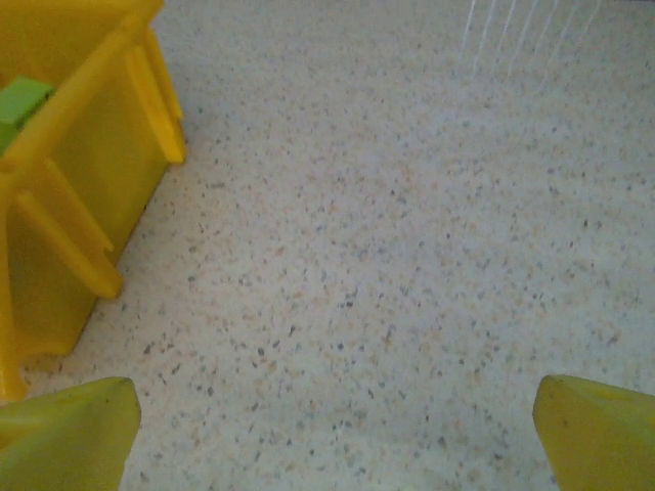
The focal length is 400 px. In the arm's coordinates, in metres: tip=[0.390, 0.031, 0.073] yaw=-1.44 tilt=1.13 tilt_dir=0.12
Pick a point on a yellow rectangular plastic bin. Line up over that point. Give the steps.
Yellow rectangular plastic bin: at (83, 168)
Going straight down, the gripper lands at: (333, 455)
Gap right in the picture ≈ -0.098 m
Gap up in the picture ≈ 0.093 m
Picture right, in the arm's axes = (cos(yaw), sin(yaw)) = (cos(-1.44), sin(-1.44)) = (0.130, -0.991)
Picture up, in the arm's axes = (-sin(yaw), cos(yaw)) = (0.991, 0.130)
Move = gap right · picture right + gap up · picture up = -0.098 · (0.130, -0.991) + 0.093 · (0.991, 0.130) = (0.079, 0.109) m
Target = tip + move = (0.390, 0.031) + (0.079, 0.109) = (0.469, 0.140) m
Length of the move = √(0.079² + 0.109²) = 0.135 m
Lined up to begin with (within 0.02 m)? 0.135 ≥ 0.02, so no
